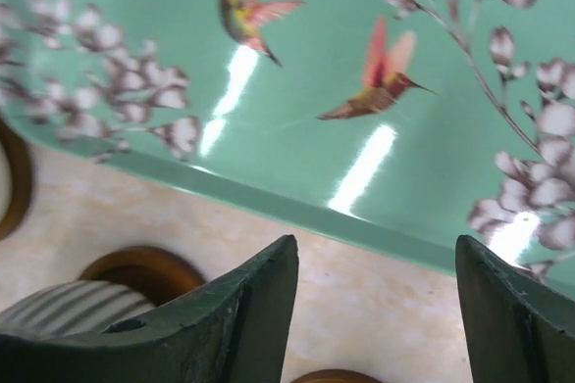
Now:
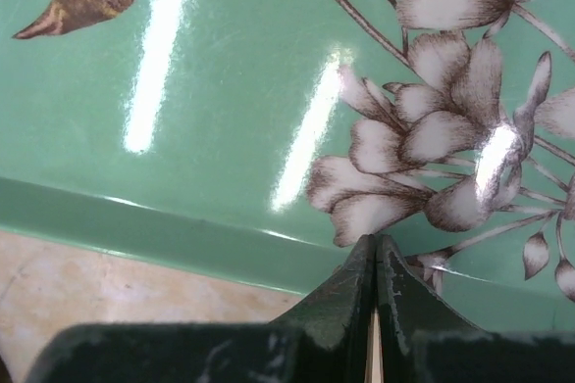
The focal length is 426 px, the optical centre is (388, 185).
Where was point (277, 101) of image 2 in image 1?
[460, 165]
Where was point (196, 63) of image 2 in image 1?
[418, 140]
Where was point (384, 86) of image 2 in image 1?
[522, 162]
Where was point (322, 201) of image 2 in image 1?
[476, 225]
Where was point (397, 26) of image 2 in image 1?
[534, 131]
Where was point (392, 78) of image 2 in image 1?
[528, 158]
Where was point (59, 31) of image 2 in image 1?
[345, 117]
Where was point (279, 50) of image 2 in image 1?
[466, 138]
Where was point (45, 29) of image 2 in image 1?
[337, 116]
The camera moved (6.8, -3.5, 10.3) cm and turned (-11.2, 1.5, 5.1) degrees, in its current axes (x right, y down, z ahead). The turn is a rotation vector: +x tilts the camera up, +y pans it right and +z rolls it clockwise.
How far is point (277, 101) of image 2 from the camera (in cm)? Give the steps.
In image 1: (460, 165)
Lens distortion: small
With the camera's turn undone = (460, 165) rotated by (11.2, -1.5, -5.1) degrees = (445, 74)
Shift in x = 445 - 277 = 168 px
Pixels from centre = 445 - 388 = 57 px
Depth = (focal length * move right - pixels from centre * move ahead) / shift = (426 * 6.8 - 57 * 10.3) / 168 = (2896.8 - 587.1) / 168 = 2309.7 / 168 = 13.7 cm
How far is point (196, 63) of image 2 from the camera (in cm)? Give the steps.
In image 1: (418, 140)
Lens distortion: small
With the camera's turn undone = (418, 140) rotated by (11.2, -1.5, -5.1) degrees = (400, 51)
Shift in x = 400 - 196 = 204 px
Pixels from centre = 400 - 388 = 12 px
Depth = (focal length * move right - pixels from centre * move ahead) / shift = (426 * 6.8 - 12 * 10.3) / 204 = (2896.8 - 123.6) / 204 = 2773.2 / 204 = 13.6 cm
